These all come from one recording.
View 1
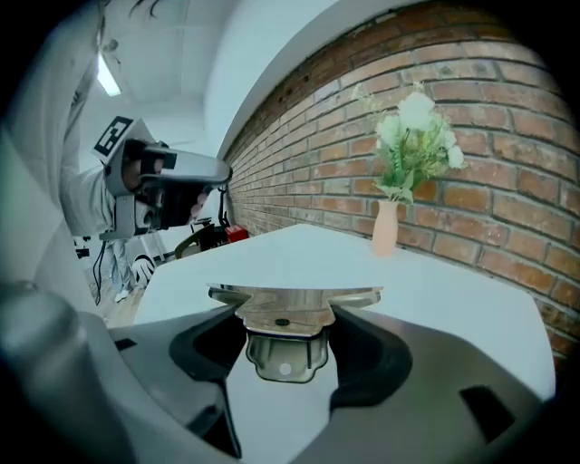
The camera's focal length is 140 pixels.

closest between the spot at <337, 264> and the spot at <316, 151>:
the spot at <337, 264>
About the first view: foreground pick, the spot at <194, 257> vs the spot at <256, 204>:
the spot at <194, 257>
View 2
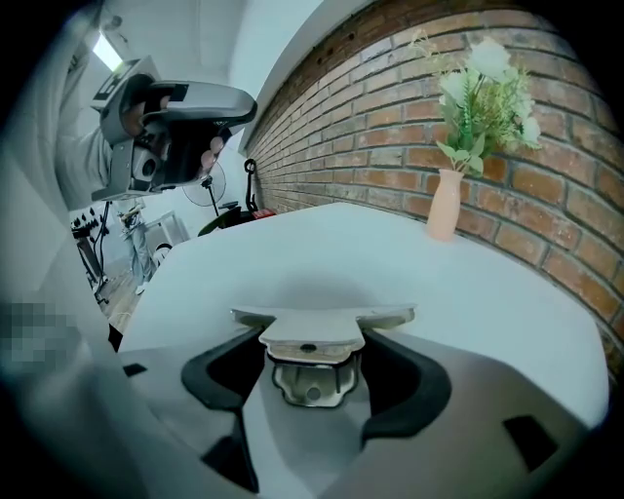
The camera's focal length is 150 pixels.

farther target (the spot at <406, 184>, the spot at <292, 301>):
the spot at <406, 184>
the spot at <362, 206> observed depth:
48.0 cm
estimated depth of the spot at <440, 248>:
21.5 cm
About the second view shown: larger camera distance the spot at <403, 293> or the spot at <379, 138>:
the spot at <379, 138>
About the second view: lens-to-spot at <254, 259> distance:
23.5 cm
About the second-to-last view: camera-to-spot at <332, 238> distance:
42.4 cm
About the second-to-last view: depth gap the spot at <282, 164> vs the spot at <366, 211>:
27.3 cm
